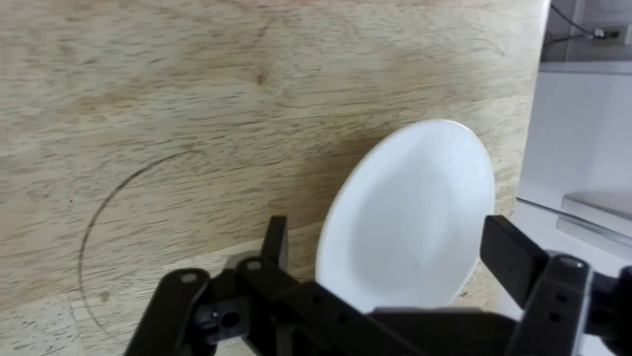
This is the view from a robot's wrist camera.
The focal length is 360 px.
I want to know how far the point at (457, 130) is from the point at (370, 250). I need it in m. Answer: It comes to 0.104 metres.
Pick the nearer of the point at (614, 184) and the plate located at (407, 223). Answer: Closer: the plate located at (407, 223)
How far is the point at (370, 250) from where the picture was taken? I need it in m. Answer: I'd estimate 0.259 metres.
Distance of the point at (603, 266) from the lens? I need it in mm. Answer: It's about 1011 millimetres away.
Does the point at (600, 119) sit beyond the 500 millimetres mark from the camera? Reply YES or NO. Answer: YES
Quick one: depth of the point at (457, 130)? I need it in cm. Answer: 25.1 centimetres.
